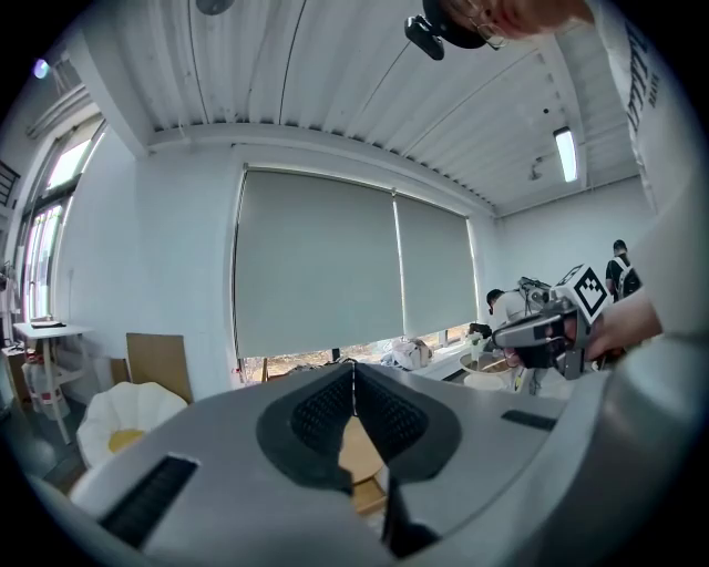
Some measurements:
A string stretched from the spot at x=297, y=215 to the spot at x=215, y=209 would measure 0.73 m.
The spot at x=462, y=310 lies at a distance from the spot at x=330, y=234 of about 2.29 m.
The direct distance between the spot at x=204, y=274 and the spot at x=451, y=153 works out to 2.88 m.
Of the spot at x=462, y=310 and the spot at x=215, y=209, the one with the larger depth is the spot at x=462, y=310.
From the camera, the spot at x=330, y=234 is more distant than the spot at x=204, y=274 by 0.62 m.
The range from the camera to the spot at x=297, y=215 is 1.51 m.
From where the picture was taken, the spot at x=318, y=280 is about 1.54 m away.
